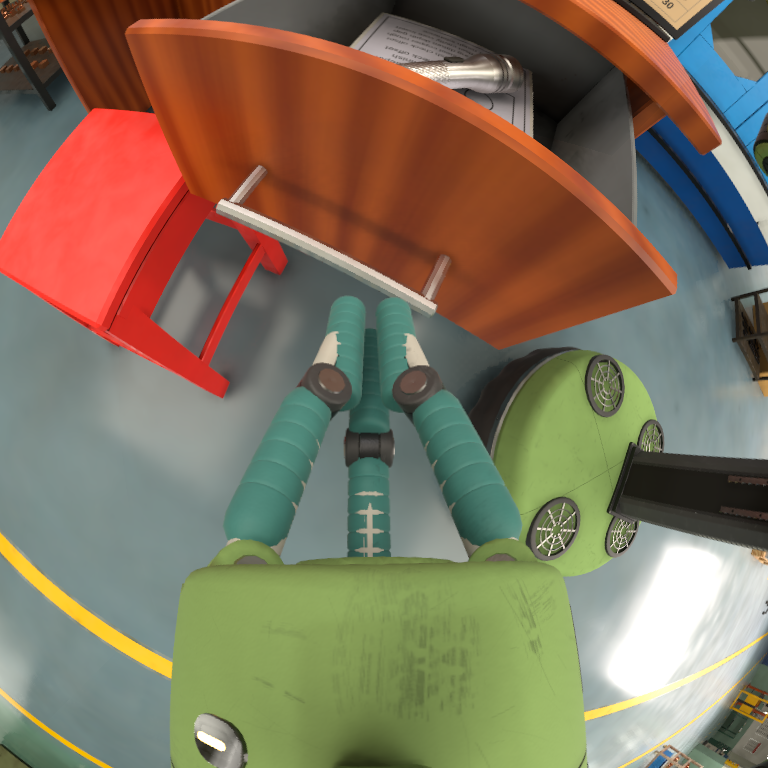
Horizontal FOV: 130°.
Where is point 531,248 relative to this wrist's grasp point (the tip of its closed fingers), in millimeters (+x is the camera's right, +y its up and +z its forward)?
(85, 54, 31)

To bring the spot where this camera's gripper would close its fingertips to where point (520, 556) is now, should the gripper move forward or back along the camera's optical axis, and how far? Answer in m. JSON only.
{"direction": "back", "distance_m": 0.077}

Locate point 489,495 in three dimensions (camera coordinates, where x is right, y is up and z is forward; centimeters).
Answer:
(2.2, -2.3, 6.4)

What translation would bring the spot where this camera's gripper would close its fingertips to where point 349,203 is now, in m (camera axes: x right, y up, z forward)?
(-0.017, 0.097, 0.065)

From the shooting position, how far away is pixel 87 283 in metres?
0.239

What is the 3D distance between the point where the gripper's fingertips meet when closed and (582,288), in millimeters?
130

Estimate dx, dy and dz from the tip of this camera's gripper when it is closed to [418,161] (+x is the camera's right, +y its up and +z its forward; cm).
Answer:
(2.2, 8.9, 0.9)

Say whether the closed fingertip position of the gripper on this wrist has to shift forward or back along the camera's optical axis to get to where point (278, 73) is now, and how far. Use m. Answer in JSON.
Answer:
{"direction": "back", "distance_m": 0.024}

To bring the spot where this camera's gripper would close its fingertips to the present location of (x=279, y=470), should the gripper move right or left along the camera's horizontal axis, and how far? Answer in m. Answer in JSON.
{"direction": "left", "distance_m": 0.016}

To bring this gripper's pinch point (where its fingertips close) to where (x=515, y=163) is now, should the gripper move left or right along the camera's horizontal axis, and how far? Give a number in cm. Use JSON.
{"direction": "right", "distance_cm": 6.1}

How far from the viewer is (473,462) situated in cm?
7.1

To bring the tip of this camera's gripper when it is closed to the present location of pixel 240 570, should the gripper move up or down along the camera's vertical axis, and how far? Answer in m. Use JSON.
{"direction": "down", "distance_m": 0.043}

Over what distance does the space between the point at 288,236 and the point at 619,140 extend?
0.278 metres

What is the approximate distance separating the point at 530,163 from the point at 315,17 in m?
0.295

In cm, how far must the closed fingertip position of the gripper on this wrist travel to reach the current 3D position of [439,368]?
68.3

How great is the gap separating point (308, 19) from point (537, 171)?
290 mm

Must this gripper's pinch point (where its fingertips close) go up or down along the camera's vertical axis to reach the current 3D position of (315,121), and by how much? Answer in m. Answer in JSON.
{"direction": "up", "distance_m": 0.114}

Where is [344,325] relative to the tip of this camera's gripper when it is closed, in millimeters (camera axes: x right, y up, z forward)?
(-8, 1, -16)

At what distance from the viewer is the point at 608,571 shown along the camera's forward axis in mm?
892

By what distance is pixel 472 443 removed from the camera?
0.246 feet
